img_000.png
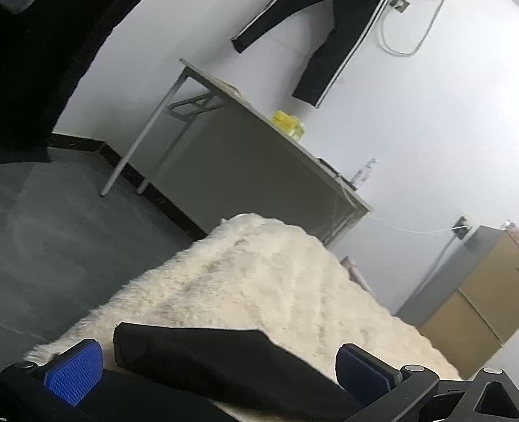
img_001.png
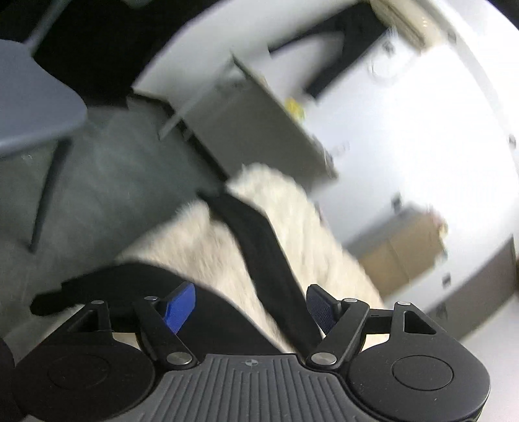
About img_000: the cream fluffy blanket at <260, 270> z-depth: 0.51m.
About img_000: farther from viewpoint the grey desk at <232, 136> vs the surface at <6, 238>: The grey desk at <232, 136>.
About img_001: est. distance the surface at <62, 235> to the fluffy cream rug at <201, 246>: 0.63m.
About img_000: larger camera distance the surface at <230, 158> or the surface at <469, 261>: The surface at <230, 158>.
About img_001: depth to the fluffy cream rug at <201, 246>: 0.30m.
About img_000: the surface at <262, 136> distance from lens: 1.83m.
